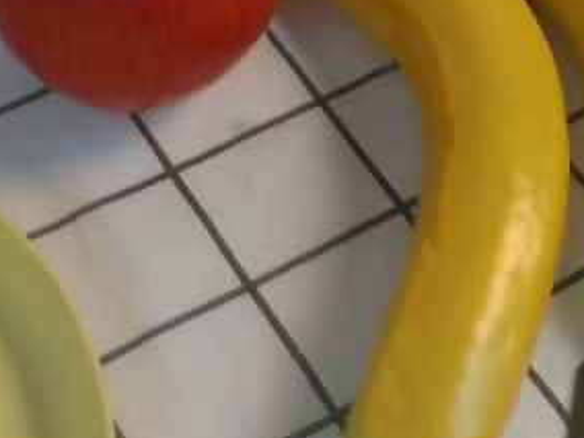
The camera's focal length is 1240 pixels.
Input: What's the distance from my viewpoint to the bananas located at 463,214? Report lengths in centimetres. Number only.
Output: 28.2
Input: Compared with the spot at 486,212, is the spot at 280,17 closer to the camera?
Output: No
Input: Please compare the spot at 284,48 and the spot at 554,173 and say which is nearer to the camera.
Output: spot at 554,173
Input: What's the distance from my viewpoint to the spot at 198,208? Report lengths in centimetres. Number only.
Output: 31.8
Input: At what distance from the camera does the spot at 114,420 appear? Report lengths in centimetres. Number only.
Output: 29.0
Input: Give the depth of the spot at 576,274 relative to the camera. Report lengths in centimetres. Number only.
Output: 31.6
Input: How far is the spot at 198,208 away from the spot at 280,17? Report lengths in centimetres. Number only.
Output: 6.6
